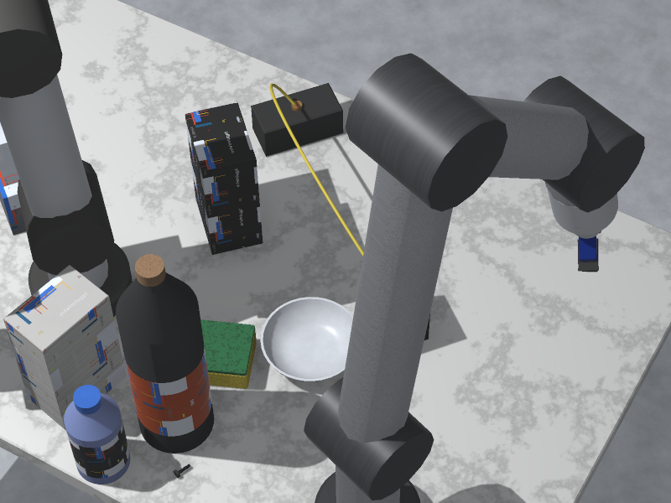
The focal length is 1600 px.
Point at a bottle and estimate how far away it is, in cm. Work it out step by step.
Pixel: (96, 436)
Endpoints: (70, 440), (124, 427)
Apparent span = √((124 − 70)² + (440 − 427)²) = 56 px
Physical span ≈ 6.1 cm
Distance = focal length × physical span / apparent span = 1600 × 6.1 / 56 = 174.3 cm
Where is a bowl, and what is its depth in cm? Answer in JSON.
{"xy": [308, 339], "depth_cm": 194.9}
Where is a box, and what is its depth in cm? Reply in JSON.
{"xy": [225, 178], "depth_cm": 191.6}
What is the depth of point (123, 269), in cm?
197.5
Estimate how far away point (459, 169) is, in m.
1.297
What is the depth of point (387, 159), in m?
1.306
